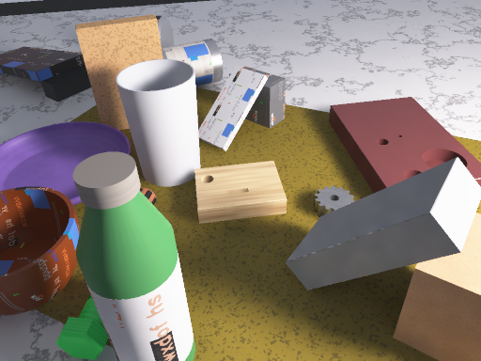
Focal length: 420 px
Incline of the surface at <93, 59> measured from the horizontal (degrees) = 90
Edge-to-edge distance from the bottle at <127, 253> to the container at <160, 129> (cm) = 16.3
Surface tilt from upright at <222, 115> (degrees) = 52
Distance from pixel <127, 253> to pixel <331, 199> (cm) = 25.5
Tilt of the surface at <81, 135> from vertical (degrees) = 59
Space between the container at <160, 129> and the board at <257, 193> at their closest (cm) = 0.7
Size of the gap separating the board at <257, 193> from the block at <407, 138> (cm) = 9.5
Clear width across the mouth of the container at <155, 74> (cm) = 7.4
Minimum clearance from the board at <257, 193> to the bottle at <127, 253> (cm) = 10.9
